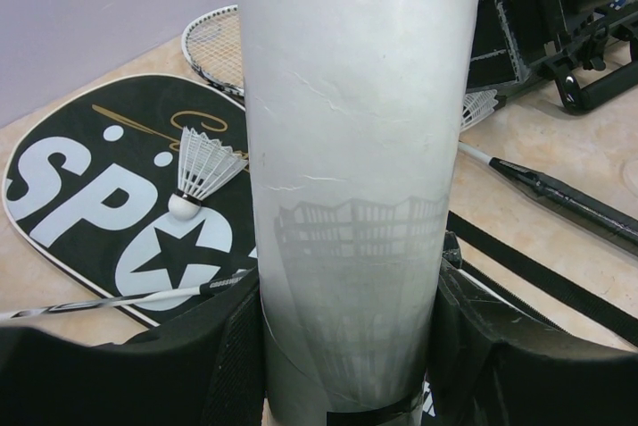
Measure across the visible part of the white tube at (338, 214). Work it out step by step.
Real size ≈ 4.7 cm
Edge pixels: (255, 214), (446, 214)
Size in pixels = 446 − 255 = 191 px
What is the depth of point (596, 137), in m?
0.404
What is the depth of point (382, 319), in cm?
9.4
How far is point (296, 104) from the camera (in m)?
0.080
